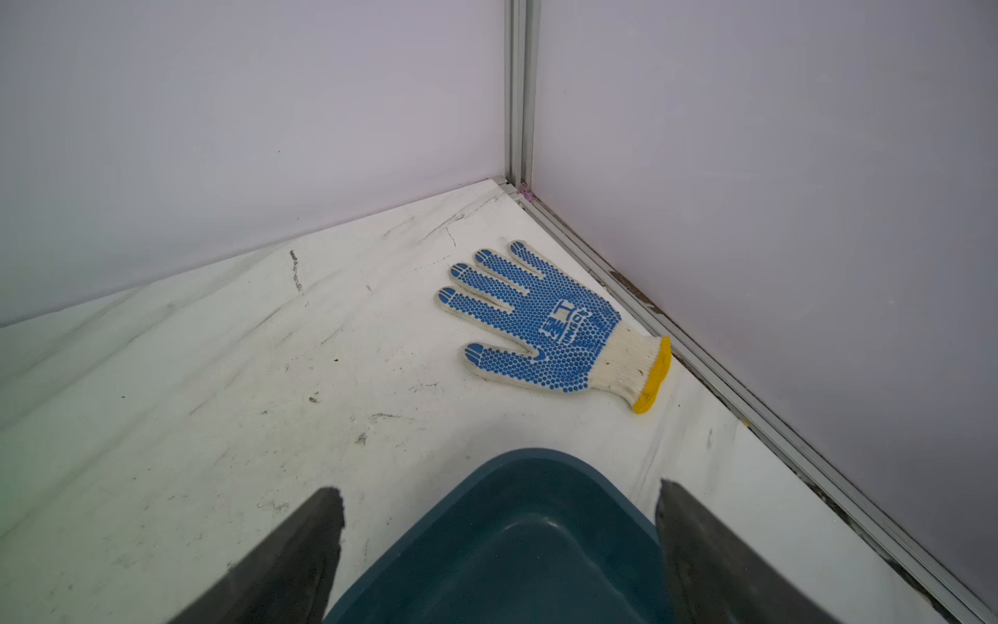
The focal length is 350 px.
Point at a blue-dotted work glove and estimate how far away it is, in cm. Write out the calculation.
Pixel: (521, 297)
Edges: (451, 276), (650, 407)
Span in pixels = √((650 − 451)² + (407 − 276)²) = 238 px
Real span ≈ 21.5 cm
Distance from the camera = focal length × real span ÷ span in pixels = 350 × 21.5 ÷ 238 = 31.6 cm
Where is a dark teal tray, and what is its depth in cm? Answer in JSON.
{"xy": [535, 544], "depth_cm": 20.9}
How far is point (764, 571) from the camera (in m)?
0.063
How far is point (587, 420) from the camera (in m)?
0.266
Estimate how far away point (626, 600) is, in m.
0.191
